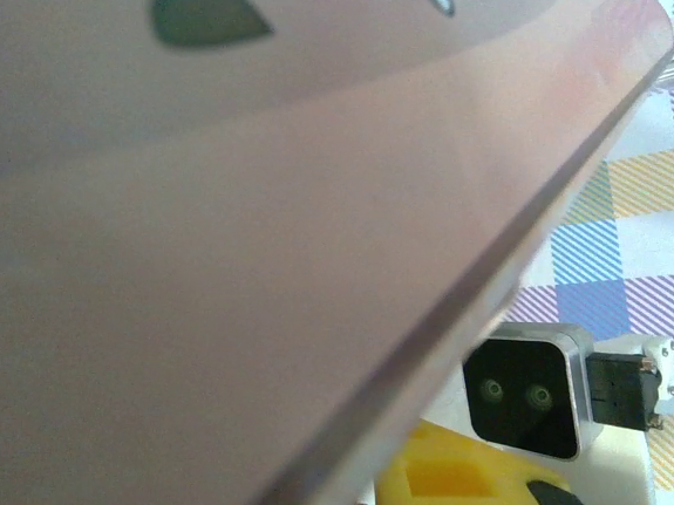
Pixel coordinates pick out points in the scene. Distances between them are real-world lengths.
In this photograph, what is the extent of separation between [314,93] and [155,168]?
0.036 metres

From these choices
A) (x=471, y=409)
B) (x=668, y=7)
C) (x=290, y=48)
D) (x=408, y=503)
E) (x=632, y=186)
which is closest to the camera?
(x=408, y=503)

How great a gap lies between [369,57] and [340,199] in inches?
1.37

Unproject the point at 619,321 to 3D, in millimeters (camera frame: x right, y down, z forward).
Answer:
(384, 94, 614)

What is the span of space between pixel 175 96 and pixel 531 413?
15.1cm

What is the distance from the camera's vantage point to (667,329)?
582 mm

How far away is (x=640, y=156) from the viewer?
0.648m

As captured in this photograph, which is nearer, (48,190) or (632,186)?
(48,190)

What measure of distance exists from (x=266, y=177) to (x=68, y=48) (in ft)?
0.119

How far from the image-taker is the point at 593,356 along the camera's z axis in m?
0.152

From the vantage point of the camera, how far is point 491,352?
16.9 centimetres

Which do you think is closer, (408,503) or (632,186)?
(408,503)

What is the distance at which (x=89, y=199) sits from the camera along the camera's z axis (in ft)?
0.229

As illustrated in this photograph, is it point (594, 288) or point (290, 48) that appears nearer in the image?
point (290, 48)

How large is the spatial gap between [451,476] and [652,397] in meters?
0.114

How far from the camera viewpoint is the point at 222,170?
0.267 feet

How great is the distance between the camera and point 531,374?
0.159 metres

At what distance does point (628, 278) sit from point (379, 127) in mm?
652

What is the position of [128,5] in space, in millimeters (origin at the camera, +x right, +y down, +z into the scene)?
(-34, -41, 76)

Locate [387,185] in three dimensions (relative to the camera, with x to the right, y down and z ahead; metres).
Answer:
(0.011, -0.015, 0.101)

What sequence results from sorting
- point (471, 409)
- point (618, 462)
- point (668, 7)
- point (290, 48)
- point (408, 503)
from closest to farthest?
1. point (408, 503)
2. point (290, 48)
3. point (618, 462)
4. point (471, 409)
5. point (668, 7)

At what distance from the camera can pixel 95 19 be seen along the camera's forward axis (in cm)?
7.3

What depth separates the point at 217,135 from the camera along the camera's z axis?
0.268ft
